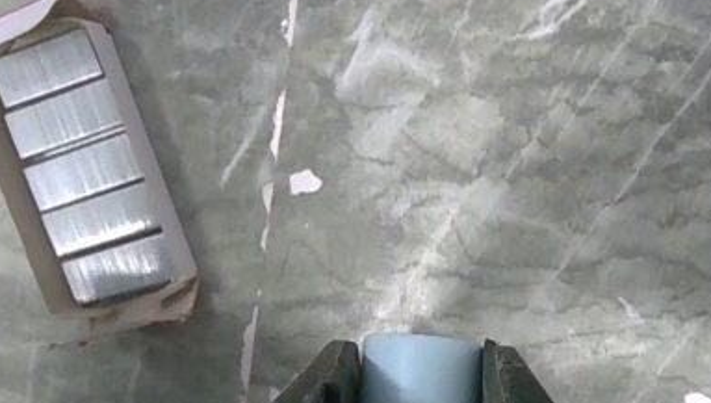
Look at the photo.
How far off is the staples near (86, 175) from pixel (526, 54)? Roughly 0.117 meters
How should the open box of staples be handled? Keep it level so nothing spills
How far back from the lens is the staples near (86, 175)? Roughly 0.220 meters
Give me the range from the camera to pixel (67, 67). Roughly 0.215 meters
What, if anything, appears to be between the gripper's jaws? A smooth, light blue object with a rounded outline is between the jaws.
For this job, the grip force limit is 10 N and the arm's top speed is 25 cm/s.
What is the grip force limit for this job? 10 N
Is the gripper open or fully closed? Partly open, jaws apart around an object
